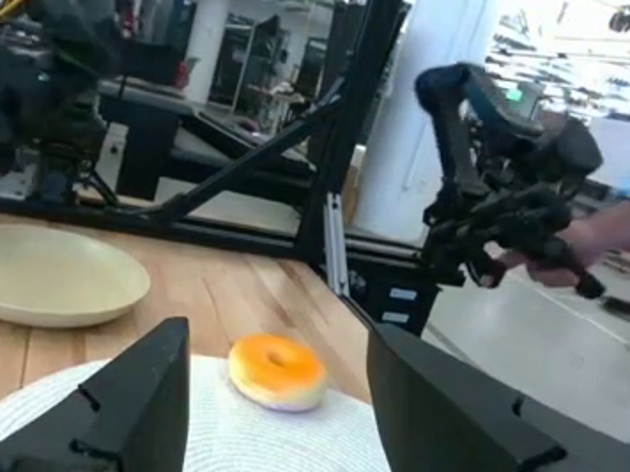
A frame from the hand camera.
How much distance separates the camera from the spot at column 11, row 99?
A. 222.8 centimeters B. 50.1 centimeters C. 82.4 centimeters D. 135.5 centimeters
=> B
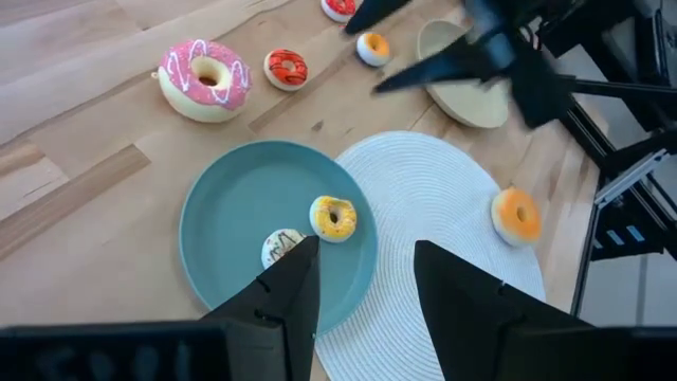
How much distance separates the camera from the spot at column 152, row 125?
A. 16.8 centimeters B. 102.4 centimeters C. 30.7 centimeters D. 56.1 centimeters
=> C
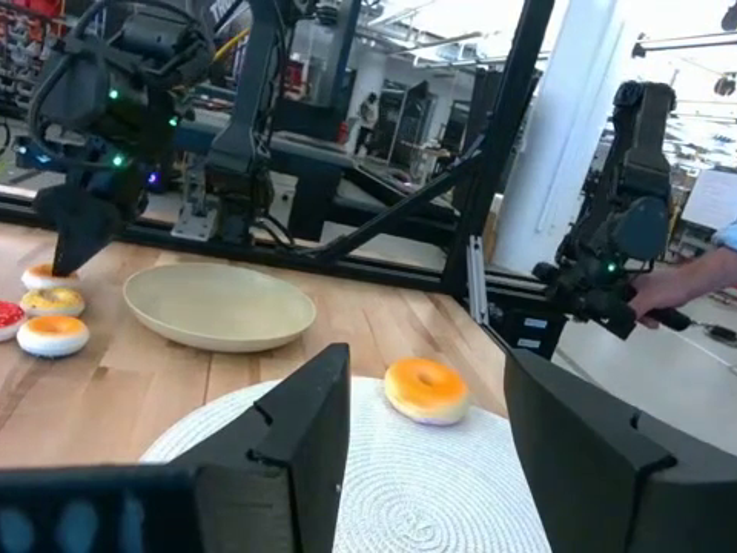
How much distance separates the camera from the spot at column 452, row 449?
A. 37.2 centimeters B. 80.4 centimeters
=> A
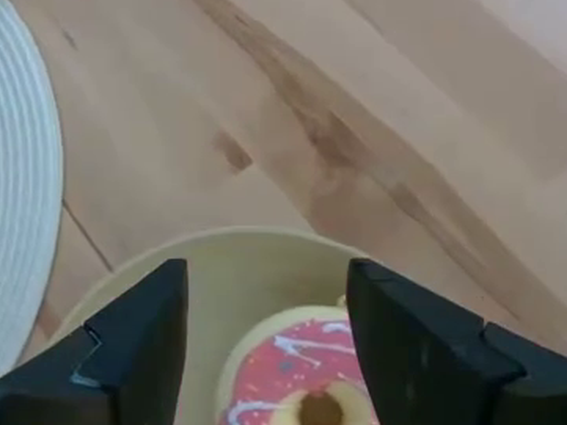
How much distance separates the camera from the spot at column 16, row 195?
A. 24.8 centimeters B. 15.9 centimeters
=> A
